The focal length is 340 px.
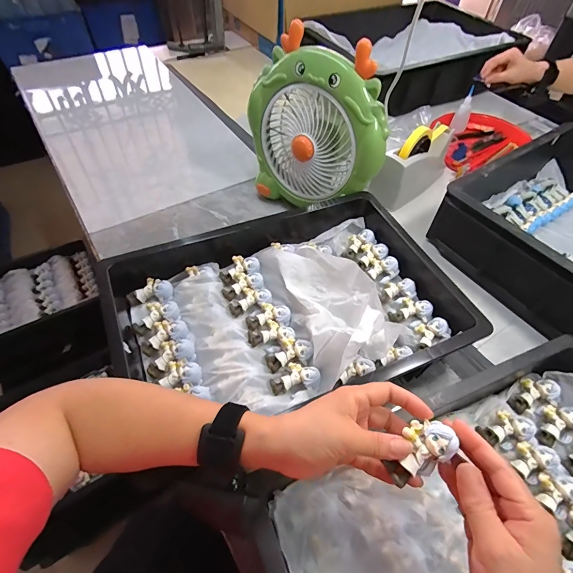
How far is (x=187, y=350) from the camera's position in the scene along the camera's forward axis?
0.43 m

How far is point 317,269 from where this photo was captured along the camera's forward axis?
1.598 feet

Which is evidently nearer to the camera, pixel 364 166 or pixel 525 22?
pixel 364 166

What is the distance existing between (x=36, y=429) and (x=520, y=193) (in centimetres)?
87.0

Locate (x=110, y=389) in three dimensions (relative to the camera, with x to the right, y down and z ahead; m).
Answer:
(-0.158, 0.094, 0.300)

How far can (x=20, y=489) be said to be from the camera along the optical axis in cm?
22.3

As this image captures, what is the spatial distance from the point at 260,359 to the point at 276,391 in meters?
0.05

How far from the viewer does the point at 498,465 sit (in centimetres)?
24.0

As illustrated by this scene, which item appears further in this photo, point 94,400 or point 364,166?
point 364,166

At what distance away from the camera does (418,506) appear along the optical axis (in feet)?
1.14

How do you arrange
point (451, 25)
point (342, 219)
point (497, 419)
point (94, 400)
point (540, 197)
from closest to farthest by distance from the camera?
point (94, 400) → point (497, 419) → point (342, 219) → point (540, 197) → point (451, 25)

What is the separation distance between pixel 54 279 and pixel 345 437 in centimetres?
164.2

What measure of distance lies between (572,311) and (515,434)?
249 mm

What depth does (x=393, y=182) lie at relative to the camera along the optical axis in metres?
0.66

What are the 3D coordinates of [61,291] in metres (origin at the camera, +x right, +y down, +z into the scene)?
(-0.926, 0.027, 1.399)

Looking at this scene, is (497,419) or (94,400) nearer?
(94,400)

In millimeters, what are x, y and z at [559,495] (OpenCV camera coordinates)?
(294, 226, 343)

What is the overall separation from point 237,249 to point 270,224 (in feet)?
0.22

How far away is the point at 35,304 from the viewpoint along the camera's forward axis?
4.597 ft

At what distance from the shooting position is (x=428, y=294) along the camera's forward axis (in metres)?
0.51

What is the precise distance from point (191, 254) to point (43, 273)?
4.311 ft

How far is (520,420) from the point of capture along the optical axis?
386 mm

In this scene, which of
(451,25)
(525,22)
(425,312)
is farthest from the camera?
(525,22)
